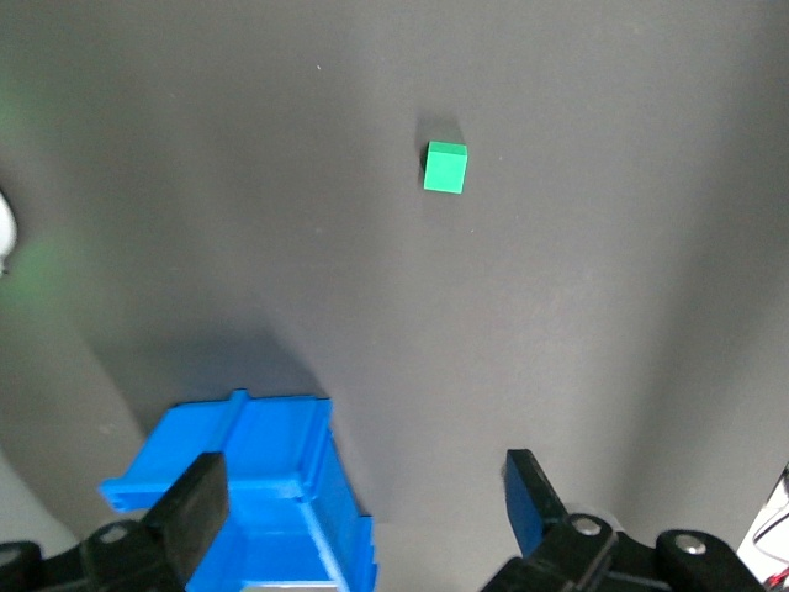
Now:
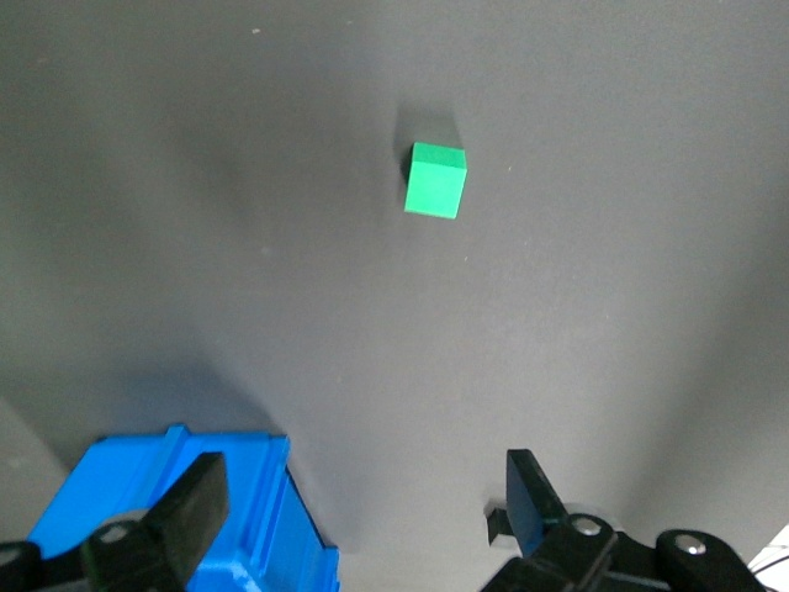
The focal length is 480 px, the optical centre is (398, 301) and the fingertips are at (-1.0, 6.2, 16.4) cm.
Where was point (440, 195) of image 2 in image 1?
[448, 176]
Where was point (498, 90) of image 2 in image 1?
[488, 100]
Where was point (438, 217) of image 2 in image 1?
[448, 193]
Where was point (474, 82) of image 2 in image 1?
[470, 95]
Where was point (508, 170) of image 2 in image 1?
[499, 159]
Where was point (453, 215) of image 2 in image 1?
[459, 191]
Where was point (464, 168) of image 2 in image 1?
[465, 155]
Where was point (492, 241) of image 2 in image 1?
[491, 215]
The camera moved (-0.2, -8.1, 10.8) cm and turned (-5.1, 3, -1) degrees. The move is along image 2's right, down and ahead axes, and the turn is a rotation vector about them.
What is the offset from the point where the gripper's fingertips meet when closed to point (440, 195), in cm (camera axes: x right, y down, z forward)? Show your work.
Same point in image 1: (448, 176)
Lens distortion: small
With the camera's turn undone = (448, 176) rotated by (5.1, -3, 1) degrees = (426, 131)
Parallax in y = 131 - 195 = -64 px
Pixels from centre = 131 - 301 = -170 px
Depth = (focal length * move down - pixels from centre * move ahead) / parallax = (480 * (-8.1) - (-170) * 10.8) / (-64) = (-3888 - (-1836)) / (-64) = -2052 / (-64) = 32.1 cm
Right of the camera = (x - centre x) * depth / focal length = (440 - 398) * 32.1 / 480 = 2.8 cm
Down from the camera = (y - centre y) * depth / focal length = (195 - 301) * 32.1 / 480 = -7.1 cm
Offset = (right, down, depth) - fingertips = (2.8, -7.1, 32.1) - (-1.0, 6.2, 16.4) = (3.8, -13.3, 15.7) cm
Between the fingers? no
